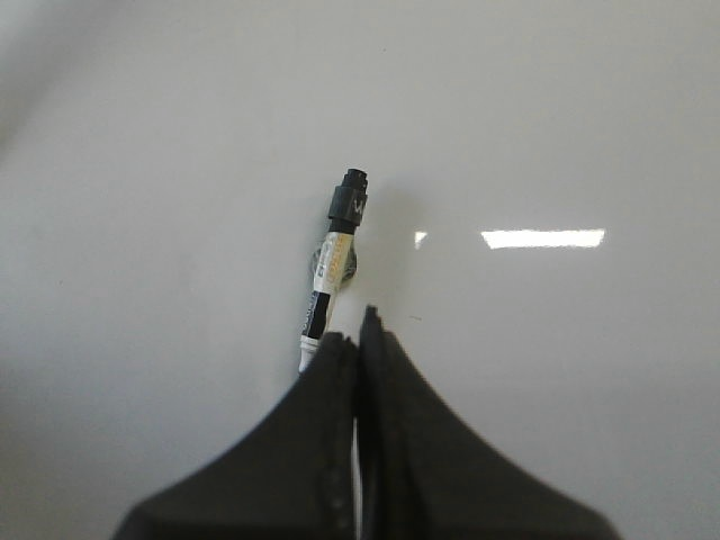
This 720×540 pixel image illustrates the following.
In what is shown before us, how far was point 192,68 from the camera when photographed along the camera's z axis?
38.1 centimetres

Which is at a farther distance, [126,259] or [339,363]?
[126,259]

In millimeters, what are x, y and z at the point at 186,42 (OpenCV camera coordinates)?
(-120, -140, 383)

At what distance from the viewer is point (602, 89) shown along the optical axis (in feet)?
1.220

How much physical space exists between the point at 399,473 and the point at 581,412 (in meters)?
0.313

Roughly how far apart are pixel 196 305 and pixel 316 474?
0.315 meters

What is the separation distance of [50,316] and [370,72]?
26.8cm

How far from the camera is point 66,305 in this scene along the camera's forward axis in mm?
367

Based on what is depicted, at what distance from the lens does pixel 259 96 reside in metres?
0.378

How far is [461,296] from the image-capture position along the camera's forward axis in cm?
36.0

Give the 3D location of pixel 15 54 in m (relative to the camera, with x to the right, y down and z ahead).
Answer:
(-0.240, -0.132, 0.385)

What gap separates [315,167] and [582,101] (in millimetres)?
184

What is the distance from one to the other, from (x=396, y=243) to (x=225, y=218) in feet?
0.380

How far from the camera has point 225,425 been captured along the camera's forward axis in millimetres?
357

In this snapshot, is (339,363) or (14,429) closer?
(339,363)

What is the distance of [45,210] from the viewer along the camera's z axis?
14.71 inches

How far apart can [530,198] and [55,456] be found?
0.352 metres

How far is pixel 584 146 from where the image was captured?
14.49 inches

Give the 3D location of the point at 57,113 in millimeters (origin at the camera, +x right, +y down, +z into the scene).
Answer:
(-207, -90, 380)

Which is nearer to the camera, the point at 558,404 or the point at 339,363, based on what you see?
the point at 339,363

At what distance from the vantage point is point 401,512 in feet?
0.230
